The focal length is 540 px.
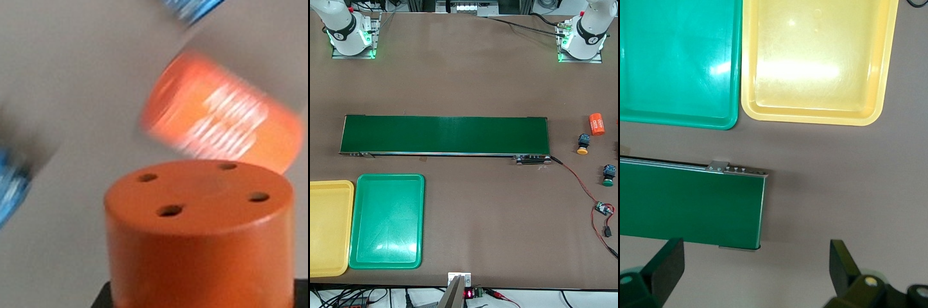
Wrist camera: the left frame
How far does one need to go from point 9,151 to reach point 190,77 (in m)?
0.117

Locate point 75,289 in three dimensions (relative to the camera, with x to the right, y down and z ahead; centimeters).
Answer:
(-4.9, 8.7, 37.5)

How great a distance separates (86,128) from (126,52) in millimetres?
51

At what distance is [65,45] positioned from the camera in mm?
304

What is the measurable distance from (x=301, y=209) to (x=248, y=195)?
26.5cm

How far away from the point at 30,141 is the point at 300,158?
170 mm

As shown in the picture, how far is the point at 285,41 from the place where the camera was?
319 mm

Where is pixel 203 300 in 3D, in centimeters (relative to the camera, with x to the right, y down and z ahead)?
(1.0, 3.0, 11.3)

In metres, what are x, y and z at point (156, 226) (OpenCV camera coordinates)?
(0.001, 0.015, 0.114)

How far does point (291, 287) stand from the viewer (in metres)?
0.128

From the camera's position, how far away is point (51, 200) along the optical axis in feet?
1.131

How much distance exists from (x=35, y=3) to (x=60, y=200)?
120 mm

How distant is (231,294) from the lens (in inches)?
4.45

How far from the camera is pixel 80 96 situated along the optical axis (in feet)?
1.044

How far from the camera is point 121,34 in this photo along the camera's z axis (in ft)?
1.003

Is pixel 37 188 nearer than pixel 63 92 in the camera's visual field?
No

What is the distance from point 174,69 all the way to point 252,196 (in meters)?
0.190

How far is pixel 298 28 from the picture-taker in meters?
0.316

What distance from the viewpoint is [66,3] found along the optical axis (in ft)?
0.966

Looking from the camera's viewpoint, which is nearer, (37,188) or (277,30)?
(277,30)
